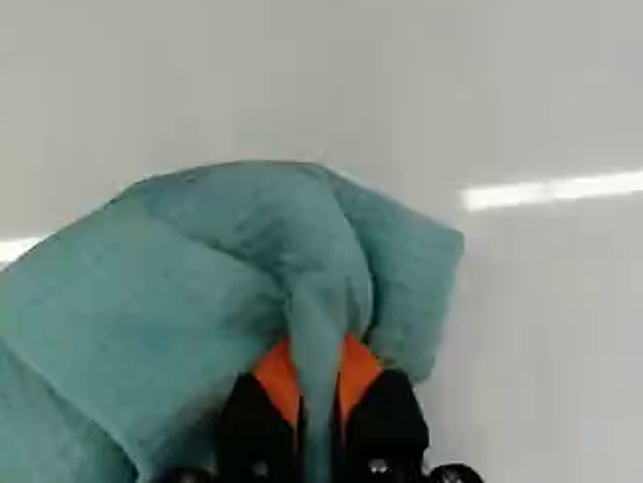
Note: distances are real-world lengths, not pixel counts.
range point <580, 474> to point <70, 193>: 10.1 in
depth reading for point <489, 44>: 10.2 in
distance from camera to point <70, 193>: 8.9 in
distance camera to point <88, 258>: 7.0 in
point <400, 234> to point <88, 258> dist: 4.7 in
